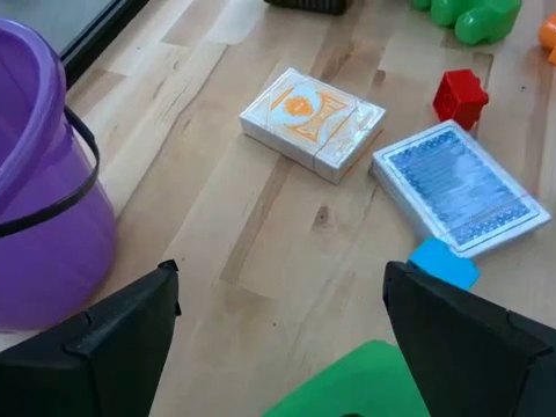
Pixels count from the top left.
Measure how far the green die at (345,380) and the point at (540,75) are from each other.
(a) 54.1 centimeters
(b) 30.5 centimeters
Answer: b
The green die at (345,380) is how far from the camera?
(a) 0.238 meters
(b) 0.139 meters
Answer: b
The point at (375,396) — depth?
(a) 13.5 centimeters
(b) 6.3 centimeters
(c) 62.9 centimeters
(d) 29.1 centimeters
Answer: a
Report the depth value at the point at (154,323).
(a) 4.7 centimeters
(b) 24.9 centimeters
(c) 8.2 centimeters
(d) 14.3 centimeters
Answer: c
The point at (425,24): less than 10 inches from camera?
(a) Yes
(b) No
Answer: b
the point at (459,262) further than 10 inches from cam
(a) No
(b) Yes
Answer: a
